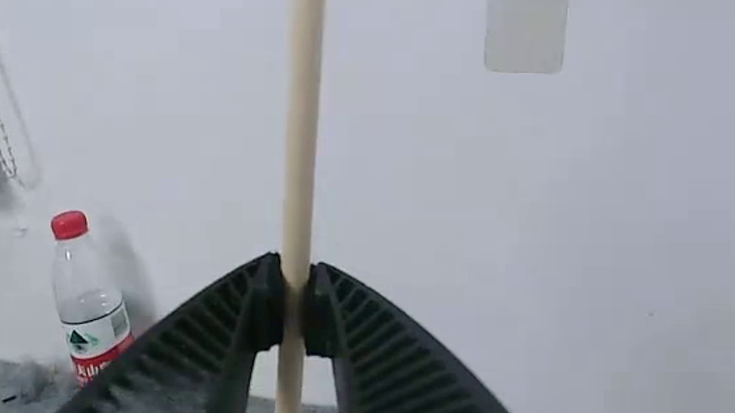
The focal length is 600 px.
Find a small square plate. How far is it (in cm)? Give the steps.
Position in the image: (526, 33)
Edges: (484, 33), (566, 33)
Apparent span = 566 − 484 = 82 px
True span ≈ 5.5 cm
Distance from the camera = focal length × true span ÷ apparent span = 600 × 5.5 ÷ 82 = 40.2 cm
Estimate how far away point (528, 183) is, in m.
0.467
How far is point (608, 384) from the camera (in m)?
0.505
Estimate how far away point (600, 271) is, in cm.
47.3
